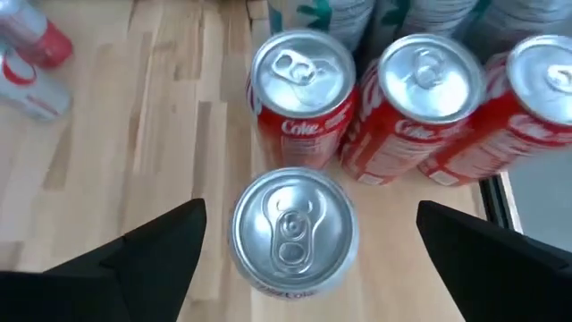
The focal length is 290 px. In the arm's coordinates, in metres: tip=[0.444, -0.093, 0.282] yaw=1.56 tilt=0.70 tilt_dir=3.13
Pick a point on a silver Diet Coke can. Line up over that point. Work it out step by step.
Silver Diet Coke can: pixel (294, 232)
Spot straight below the gripper: (314, 218)
Gap right in the picture ≈ -0.010 m
Gap up in the picture ≈ -0.005 m
Picture right, in the arm's axes = (cos(yaw), sin(yaw)) = (cos(1.56), sin(1.56)) = (0.011, 1.000)
Picture up, in the arm's axes = (-sin(yaw), cos(yaw)) = (-1.000, 0.011)
Move = gap right * picture right + gap up * picture up = -0.010 * (0.011, 1.000) + (-0.005) * (-1.000, 0.011) = (0.005, -0.010) m
New position = tip + move = (0.444, -0.093) + (0.005, -0.010) = (0.449, -0.103) m
Length of the move = sqrt(0.005^2 + (-0.010)^2) = 0.011 m
Lined up before moving (within 0.02 m)? 0.011 < 0.02, so yes
